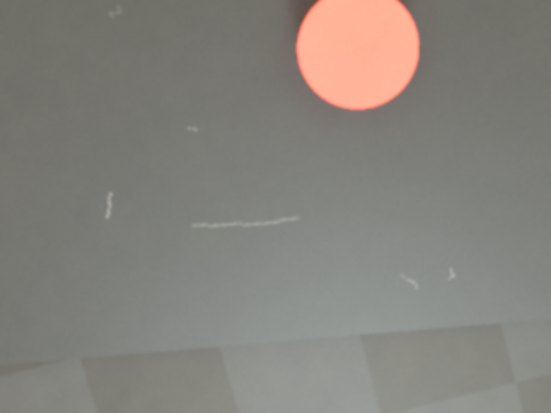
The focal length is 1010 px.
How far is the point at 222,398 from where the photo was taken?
36.0cm

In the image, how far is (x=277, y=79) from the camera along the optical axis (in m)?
0.338

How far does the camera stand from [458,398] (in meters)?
0.358

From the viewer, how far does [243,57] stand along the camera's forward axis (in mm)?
336

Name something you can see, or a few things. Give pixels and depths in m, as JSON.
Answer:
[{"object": "cylinder", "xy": [357, 48], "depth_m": 0.309}]

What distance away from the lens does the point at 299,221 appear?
0.346 metres
